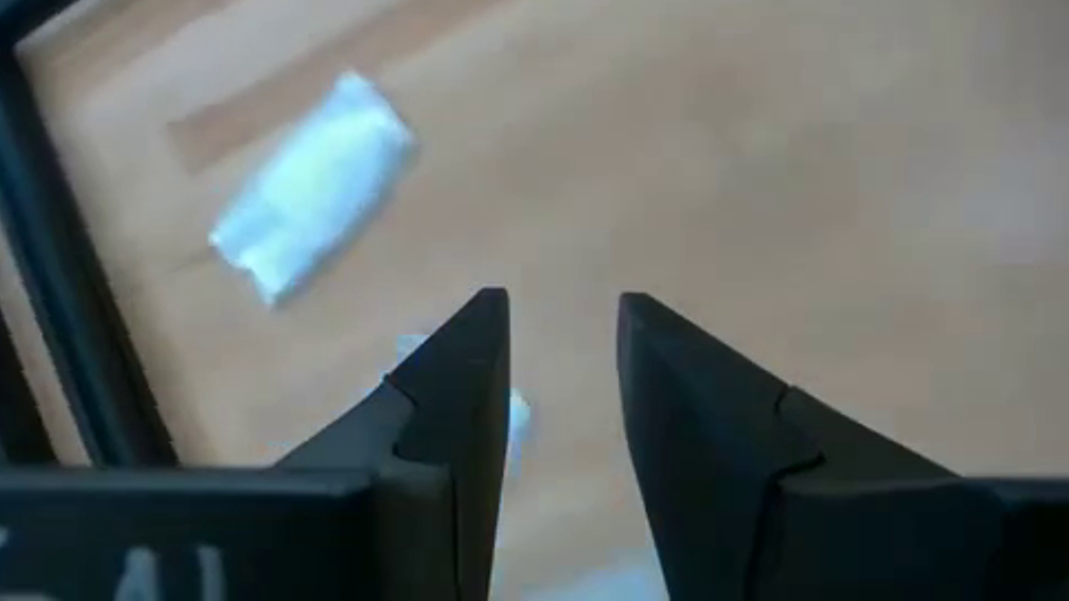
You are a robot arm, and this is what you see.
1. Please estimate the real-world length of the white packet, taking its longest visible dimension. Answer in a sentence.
The maximum extent of the white packet is roughly 8.7 cm.
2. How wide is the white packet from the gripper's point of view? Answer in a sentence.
The real-world width of the white packet is close to 4.4 cm.
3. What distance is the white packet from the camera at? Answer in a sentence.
The depth at the white packet is 27.2 cm.
